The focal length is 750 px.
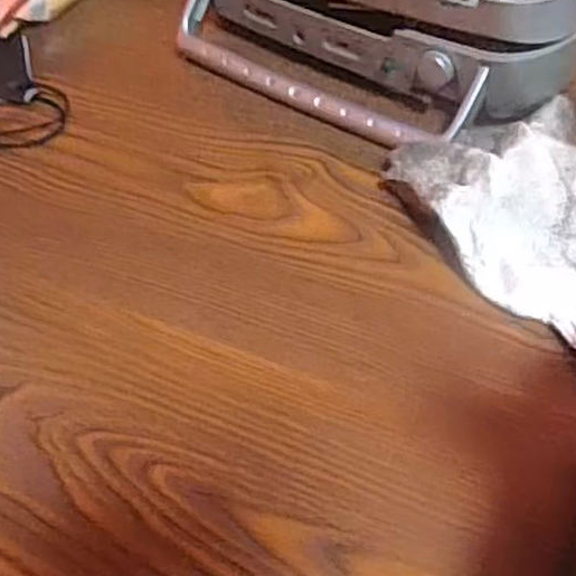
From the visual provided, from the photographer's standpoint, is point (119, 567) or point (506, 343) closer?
point (119, 567)

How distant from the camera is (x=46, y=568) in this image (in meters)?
0.311

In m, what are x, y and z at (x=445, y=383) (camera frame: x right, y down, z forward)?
(0.076, 0.046, 0.357)

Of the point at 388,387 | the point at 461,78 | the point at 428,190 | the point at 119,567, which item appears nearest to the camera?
the point at 119,567

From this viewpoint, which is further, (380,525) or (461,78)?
(461,78)

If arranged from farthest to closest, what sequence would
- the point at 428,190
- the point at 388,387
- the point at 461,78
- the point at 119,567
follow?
the point at 461,78 → the point at 428,190 → the point at 388,387 → the point at 119,567

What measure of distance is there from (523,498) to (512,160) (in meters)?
0.181

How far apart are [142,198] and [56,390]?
13.5 cm

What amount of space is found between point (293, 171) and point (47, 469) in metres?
0.222

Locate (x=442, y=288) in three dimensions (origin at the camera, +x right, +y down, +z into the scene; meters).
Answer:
(0.080, 0.001, 0.390)

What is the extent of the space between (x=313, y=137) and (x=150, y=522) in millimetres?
254

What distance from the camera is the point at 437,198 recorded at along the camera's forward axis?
1.297 ft

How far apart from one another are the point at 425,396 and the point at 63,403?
179 millimetres

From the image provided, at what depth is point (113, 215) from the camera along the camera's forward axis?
447 mm

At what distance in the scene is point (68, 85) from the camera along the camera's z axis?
1.745 ft

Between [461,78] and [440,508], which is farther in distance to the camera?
[461,78]

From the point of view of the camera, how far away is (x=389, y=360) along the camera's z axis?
36.8 centimetres

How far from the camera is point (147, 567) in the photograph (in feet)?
1.018

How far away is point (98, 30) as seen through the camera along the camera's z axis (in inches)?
22.77

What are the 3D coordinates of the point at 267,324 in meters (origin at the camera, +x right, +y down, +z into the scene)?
(-0.010, 0.020, 0.391)

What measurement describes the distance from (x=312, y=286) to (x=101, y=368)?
0.118m

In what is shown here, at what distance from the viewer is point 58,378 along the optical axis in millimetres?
382

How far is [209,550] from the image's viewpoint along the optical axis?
31.4 cm
